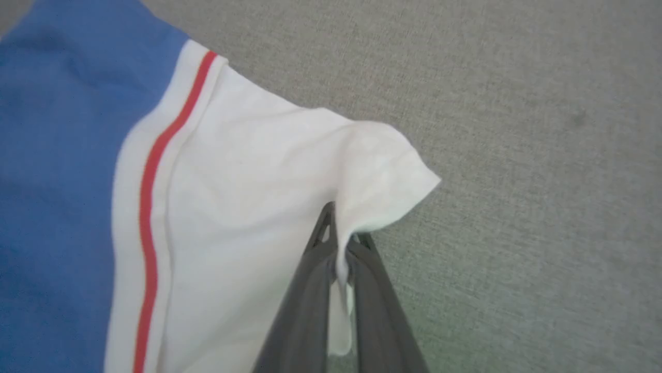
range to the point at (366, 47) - 0.137 m
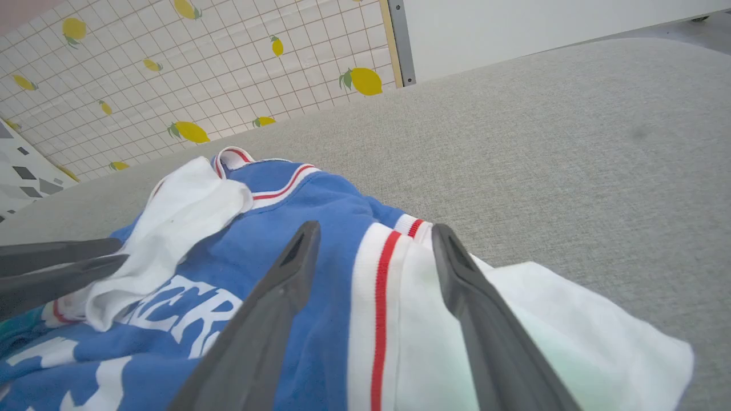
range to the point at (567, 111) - 0.212 m
